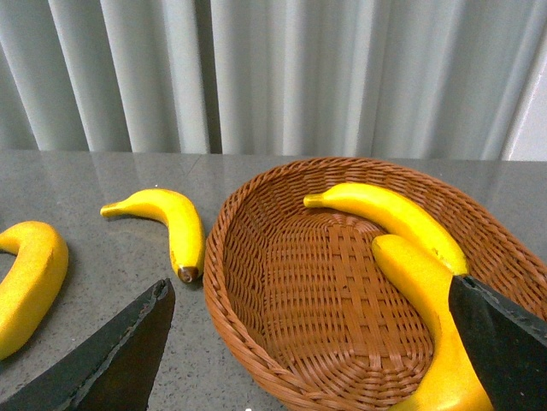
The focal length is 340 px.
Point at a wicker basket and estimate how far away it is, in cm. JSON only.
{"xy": [304, 308], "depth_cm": 28.8}
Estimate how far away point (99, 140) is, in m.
0.651
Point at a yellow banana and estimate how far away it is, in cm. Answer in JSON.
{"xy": [374, 203], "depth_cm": 38.5}
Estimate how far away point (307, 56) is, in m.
0.560
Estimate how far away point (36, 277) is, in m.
0.292
